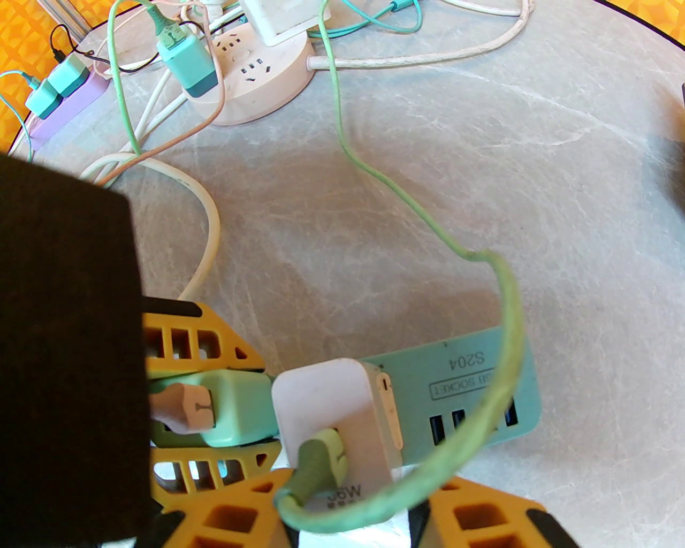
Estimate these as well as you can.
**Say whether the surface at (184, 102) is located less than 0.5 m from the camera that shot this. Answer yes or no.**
Yes

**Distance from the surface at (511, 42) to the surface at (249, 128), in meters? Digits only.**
0.217

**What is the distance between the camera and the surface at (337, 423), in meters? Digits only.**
0.091

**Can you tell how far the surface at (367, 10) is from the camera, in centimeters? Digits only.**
23.5

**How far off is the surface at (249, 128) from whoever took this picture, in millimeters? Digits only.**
221

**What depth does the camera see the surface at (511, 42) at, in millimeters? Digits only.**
204

